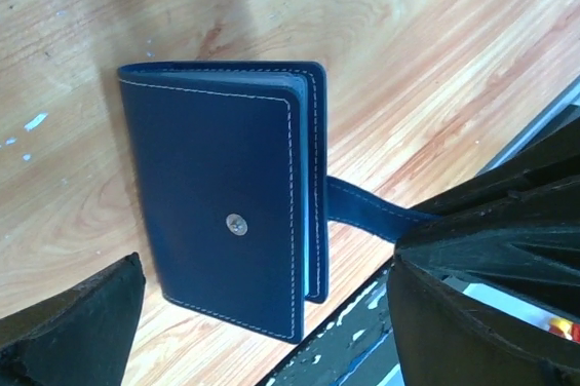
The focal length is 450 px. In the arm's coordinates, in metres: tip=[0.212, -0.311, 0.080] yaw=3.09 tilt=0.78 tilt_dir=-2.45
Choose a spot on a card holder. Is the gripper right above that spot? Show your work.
Card holder: at (241, 196)
Spot straight below the gripper: (220, 235)
Offset right in the picture ~ 0.004 m
Offset up in the picture ~ 0.017 m
Picture right, in the arm's axes = (cos(yaw), sin(yaw)) = (cos(3.09), sin(3.09)) = (-0.999, 0.052)
Picture up, in the arm's axes = (-sin(yaw), cos(yaw)) = (-0.052, -0.999)
Move = offset right * picture right + offset up * picture up = 0.004 * (-0.999, 0.052) + 0.017 * (-0.052, -0.999) = (-0.005, -0.017) m
Target = tip + move = (0.212, -0.311) + (-0.005, -0.017) = (0.207, -0.328) m
Length of the move = sqrt((-0.005)**2 + (-0.017)**2) = 0.018 m
Lined up (within 0.02 m)? 0.018 < 0.02, so yes
